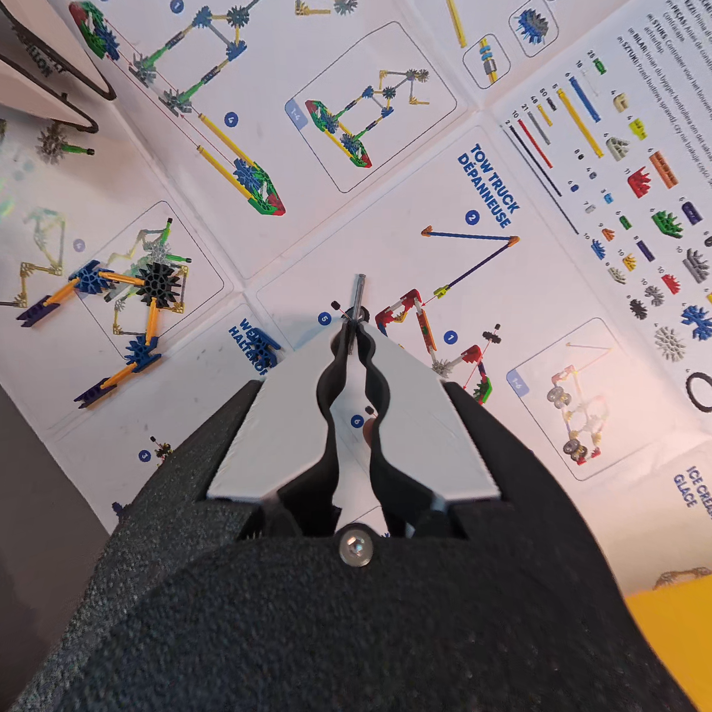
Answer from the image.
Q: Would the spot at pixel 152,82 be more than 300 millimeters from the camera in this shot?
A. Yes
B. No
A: B. No
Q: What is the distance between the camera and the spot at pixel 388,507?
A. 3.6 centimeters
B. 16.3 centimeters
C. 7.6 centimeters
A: C. 7.6 centimeters
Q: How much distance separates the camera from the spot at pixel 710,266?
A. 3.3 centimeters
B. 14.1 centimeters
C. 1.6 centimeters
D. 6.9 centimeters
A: B. 14.1 centimeters
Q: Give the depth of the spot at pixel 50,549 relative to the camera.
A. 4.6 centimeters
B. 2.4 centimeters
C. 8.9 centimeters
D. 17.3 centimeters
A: D. 17.3 centimeters
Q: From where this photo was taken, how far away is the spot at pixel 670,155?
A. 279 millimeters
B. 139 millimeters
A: B. 139 millimeters
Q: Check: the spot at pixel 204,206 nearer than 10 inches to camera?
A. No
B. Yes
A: B. Yes
